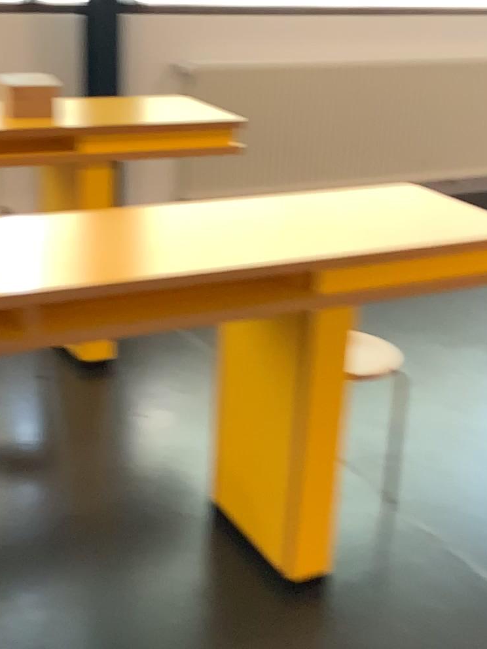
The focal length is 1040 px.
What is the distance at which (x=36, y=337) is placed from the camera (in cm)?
198

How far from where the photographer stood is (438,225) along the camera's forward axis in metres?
2.57

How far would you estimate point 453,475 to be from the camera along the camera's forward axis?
3229mm

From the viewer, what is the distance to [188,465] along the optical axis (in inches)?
126

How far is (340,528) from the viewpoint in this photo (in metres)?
2.76

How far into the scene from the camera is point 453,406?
3.69 meters

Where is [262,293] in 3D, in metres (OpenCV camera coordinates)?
(0.04, -0.06, 2.18)

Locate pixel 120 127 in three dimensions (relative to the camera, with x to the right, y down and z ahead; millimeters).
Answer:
(-432, -690, 3649)

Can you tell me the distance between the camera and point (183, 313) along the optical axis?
2134 mm

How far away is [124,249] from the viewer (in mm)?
2220

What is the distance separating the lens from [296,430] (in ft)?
8.40
